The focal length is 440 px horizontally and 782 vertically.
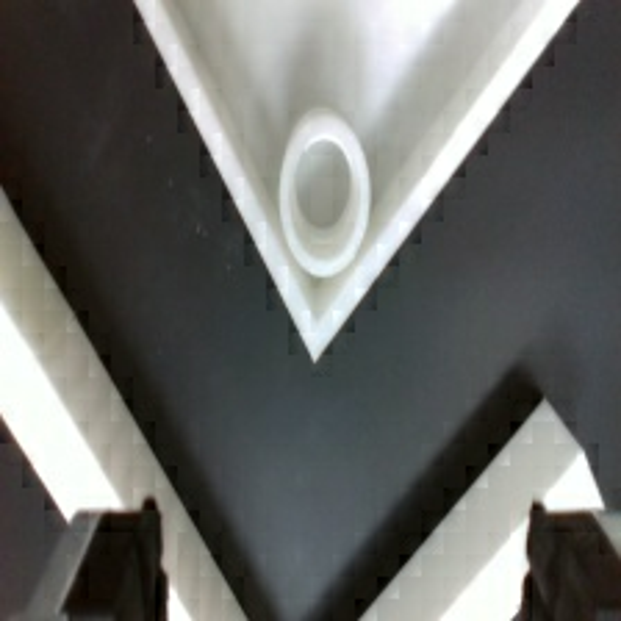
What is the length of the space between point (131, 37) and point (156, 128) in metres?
0.021

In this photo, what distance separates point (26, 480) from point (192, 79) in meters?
0.137

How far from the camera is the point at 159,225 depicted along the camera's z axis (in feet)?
0.599

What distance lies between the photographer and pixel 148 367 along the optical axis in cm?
19.3

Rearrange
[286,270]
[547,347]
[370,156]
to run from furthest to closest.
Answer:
[547,347], [370,156], [286,270]

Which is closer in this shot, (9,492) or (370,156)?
(370,156)

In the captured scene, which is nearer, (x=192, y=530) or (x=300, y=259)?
(x=300, y=259)

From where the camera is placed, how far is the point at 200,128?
14.7 cm

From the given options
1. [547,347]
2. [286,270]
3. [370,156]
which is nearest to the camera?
[286,270]

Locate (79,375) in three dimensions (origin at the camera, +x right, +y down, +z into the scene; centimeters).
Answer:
(-9.4, 1.6, 17.5)

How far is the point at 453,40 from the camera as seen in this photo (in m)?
0.170

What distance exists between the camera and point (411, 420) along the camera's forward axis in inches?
8.01

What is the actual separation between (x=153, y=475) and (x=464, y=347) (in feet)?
0.462

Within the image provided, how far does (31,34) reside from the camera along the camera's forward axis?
0.168 m

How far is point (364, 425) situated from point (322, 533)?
37 mm

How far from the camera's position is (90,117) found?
17.4 cm

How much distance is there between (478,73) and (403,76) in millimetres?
27

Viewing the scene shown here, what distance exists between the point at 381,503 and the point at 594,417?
0.337 ft

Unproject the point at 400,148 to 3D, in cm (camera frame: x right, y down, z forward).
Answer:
(3.4, -3.5, 17.6)

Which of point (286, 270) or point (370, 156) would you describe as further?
point (370, 156)

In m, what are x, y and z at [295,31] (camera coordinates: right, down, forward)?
(-0.007, -0.059, 0.167)

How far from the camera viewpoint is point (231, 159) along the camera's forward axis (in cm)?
14.9

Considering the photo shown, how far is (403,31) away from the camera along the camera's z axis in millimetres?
169
